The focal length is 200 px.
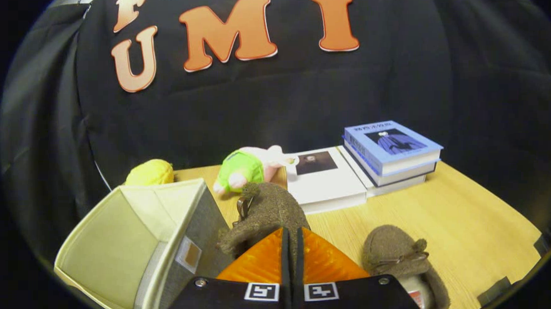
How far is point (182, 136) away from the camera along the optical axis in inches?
30.52

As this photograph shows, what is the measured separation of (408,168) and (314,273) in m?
0.366

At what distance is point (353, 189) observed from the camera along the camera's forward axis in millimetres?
390

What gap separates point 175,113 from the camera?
733 mm

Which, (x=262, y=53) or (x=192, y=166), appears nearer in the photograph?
(x=262, y=53)

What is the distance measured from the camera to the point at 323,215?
0.385 meters

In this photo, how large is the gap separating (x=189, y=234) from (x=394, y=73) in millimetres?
863

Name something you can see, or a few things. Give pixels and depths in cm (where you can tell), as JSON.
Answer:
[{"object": "cream fabric box", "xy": [138, 248], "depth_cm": 28.1}, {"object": "pale wooden tabletop", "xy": [482, 223]}]

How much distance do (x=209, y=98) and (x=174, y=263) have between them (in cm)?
68.8

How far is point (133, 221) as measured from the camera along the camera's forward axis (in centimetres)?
29.5

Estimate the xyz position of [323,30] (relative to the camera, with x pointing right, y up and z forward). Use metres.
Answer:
(0.164, 0.515, 0.597)

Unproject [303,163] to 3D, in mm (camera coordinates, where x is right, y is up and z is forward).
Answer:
(74, -29, 541)

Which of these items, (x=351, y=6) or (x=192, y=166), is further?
(x=192, y=166)

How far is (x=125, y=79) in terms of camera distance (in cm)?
65.6

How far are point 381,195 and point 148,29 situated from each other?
3.449ft

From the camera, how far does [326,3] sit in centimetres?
54.1

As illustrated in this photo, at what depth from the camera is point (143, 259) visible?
279 millimetres

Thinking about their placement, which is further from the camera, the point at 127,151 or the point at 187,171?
the point at 127,151
